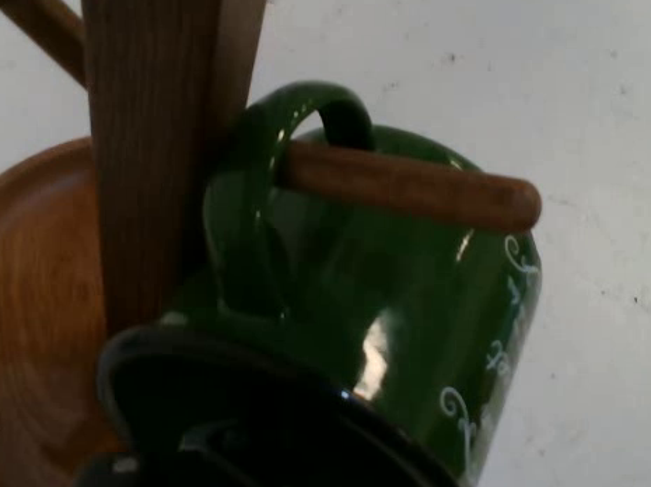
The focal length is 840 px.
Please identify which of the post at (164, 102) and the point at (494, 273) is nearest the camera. the post at (164, 102)
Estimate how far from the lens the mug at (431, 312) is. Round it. Maybe 17cm.
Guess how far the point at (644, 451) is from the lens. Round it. 31cm, roughly.
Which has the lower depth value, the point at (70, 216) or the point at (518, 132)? The point at (70, 216), I think.
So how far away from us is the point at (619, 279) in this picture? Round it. Its depth is about 34cm.
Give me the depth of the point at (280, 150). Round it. Estimated at 15cm.
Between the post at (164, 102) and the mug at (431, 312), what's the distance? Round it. Estimated: 7cm.
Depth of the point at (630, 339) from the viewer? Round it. It's 33cm away.
